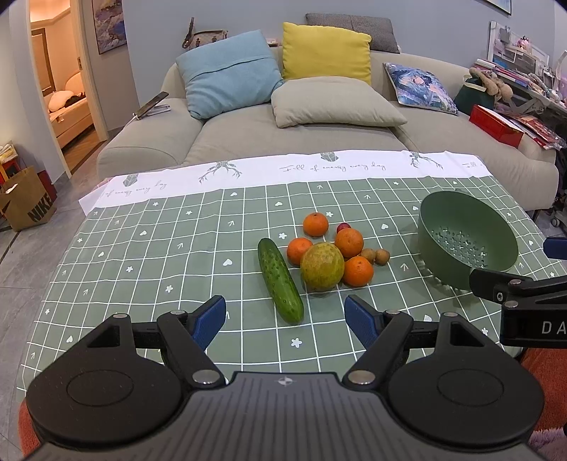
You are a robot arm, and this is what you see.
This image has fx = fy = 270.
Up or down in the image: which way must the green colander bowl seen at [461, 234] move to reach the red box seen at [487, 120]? Up
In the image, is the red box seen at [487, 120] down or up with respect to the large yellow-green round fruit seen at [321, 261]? Up
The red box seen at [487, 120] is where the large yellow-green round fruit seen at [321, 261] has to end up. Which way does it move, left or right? Right
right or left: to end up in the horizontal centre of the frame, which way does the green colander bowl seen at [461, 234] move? Left
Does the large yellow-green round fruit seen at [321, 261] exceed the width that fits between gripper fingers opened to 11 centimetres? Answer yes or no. No
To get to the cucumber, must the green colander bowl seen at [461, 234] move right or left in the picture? Left
